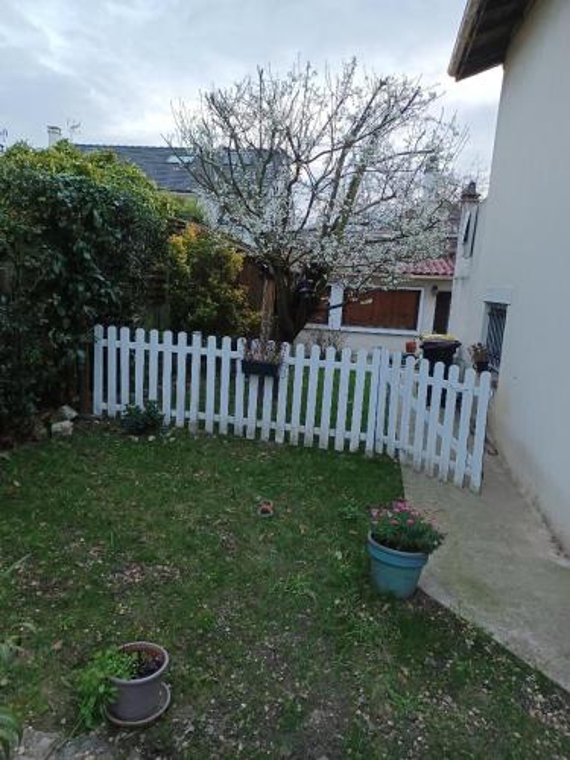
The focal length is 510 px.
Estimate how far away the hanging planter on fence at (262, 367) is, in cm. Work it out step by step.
Edges: (241, 366), (279, 370)
Physical size ≈ 38.1 cm
Size in the image = √((279 - 241)² + (370 - 366)²) = 38 px
Depth = focal length · physical size / size in the image = 510 · 38.1 / 38 = 511.3 cm
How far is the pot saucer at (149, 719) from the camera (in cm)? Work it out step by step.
Edges: (108, 721), (170, 690)
Physical size ≈ 27.6 cm
Size in the image = √((170 - 108)² + (721 - 690)²) = 69 px
Depth = focal length · physical size / size in the image = 510 · 27.6 / 69 = 204.0 cm
